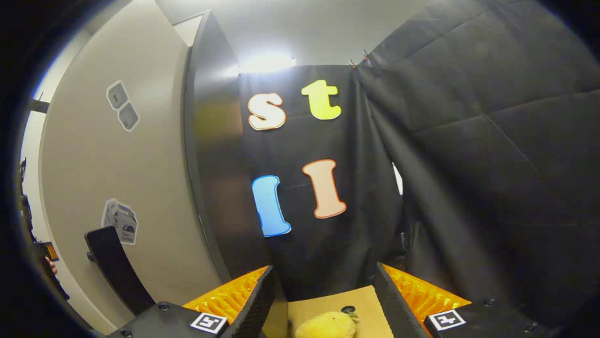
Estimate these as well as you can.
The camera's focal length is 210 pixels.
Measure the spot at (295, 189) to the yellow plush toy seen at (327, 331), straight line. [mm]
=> around 704 millimetres
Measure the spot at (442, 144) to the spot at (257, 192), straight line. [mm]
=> around 778 millimetres
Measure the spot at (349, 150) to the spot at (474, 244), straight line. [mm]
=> around 792 millimetres
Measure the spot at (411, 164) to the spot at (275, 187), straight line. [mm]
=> around 615 millimetres
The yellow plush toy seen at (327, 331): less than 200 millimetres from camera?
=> no
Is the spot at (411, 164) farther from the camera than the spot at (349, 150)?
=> no
